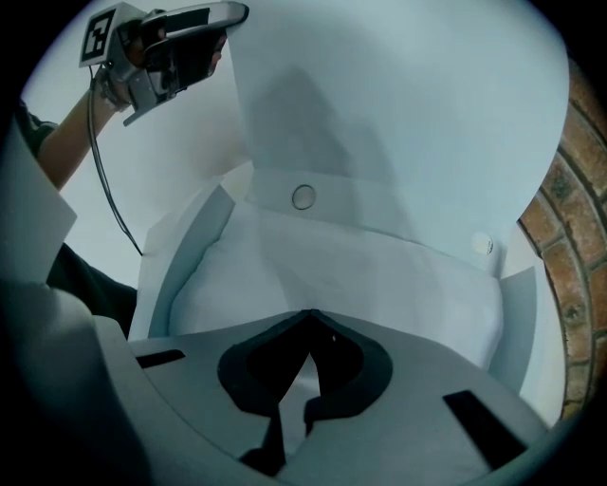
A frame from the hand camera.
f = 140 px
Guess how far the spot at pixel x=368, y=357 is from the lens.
2.0 inches
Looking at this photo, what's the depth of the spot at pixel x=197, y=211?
4.7 inches
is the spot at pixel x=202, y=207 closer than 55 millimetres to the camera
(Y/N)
N
